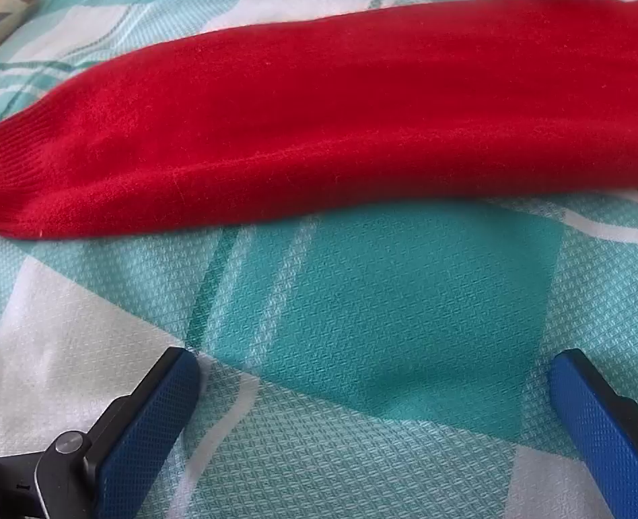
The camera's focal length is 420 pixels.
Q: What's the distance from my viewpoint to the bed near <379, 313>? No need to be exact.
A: 95 mm
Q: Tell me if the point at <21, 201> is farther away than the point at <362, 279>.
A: yes
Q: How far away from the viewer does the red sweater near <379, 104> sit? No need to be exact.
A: 128 mm
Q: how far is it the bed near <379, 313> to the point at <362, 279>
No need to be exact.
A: 9 mm
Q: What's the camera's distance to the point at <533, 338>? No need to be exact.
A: 87 mm
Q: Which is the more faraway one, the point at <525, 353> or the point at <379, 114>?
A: the point at <379, 114>
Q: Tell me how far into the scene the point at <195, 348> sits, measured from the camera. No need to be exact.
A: 100 mm
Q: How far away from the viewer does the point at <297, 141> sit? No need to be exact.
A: 125 mm
